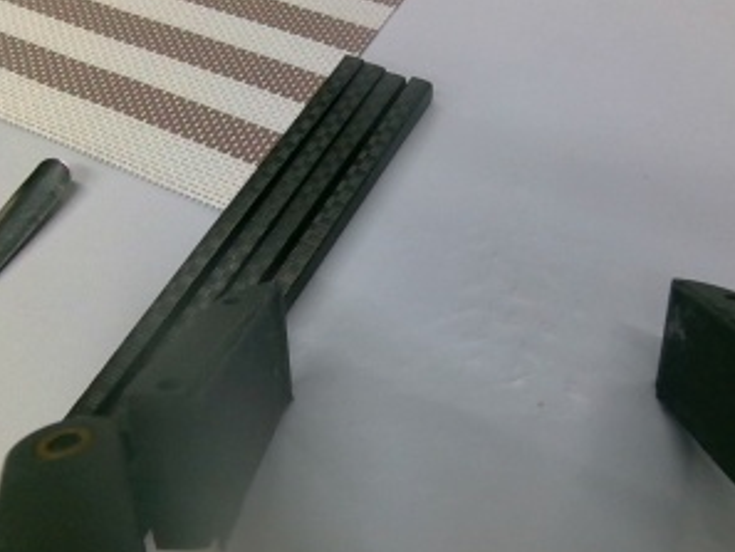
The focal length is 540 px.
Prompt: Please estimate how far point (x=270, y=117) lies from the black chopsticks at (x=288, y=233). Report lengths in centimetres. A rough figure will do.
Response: 4

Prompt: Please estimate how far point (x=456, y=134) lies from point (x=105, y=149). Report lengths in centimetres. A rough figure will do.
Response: 9

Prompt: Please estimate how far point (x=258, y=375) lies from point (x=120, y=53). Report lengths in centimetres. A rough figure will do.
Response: 12

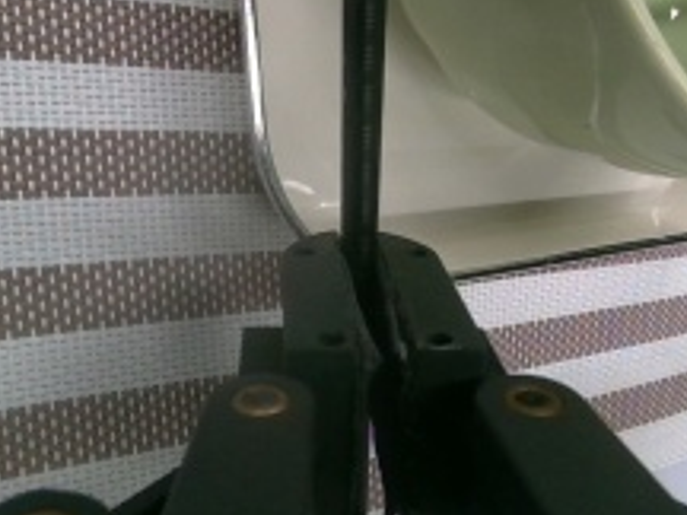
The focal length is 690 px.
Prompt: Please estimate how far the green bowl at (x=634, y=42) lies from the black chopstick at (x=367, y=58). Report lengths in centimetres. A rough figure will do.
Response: 3

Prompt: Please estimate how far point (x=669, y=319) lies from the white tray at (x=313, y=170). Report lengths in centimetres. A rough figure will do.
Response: 13

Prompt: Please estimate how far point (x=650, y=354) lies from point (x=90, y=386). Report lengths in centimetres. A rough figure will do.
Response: 15

